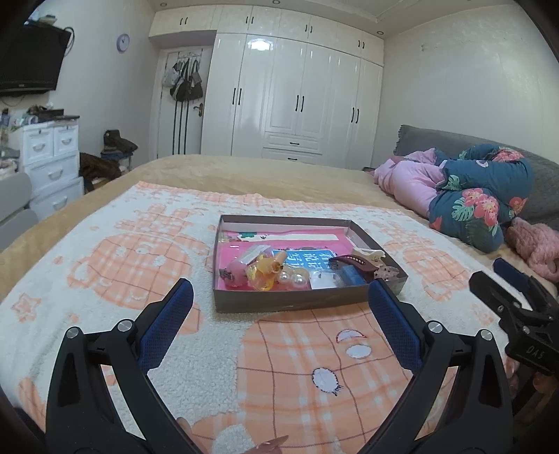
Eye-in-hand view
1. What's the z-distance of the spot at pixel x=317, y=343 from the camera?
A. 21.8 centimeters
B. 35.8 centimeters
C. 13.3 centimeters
A
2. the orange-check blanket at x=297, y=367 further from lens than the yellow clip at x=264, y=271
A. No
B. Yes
A
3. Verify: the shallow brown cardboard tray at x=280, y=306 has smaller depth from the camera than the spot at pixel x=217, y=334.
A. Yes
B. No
B
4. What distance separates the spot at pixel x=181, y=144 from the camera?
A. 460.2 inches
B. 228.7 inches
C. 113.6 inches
C
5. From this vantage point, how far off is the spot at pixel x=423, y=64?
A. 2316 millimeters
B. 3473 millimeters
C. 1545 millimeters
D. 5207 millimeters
C
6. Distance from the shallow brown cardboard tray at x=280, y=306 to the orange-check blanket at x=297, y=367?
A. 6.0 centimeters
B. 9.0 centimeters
B
